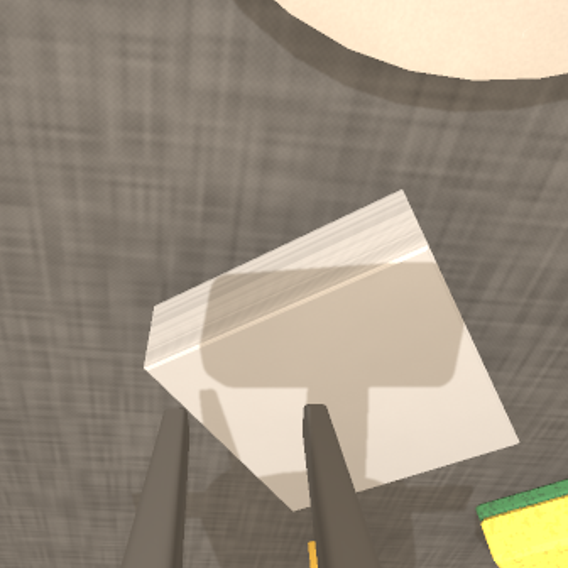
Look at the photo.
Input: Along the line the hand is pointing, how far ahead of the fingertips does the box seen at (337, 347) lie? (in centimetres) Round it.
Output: Around 3 centimetres forward.
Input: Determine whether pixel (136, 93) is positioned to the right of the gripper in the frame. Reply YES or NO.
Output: NO
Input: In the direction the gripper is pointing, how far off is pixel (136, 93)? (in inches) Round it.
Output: 2 inches in the pointing direction.
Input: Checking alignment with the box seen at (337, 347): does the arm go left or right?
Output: Looks like right.
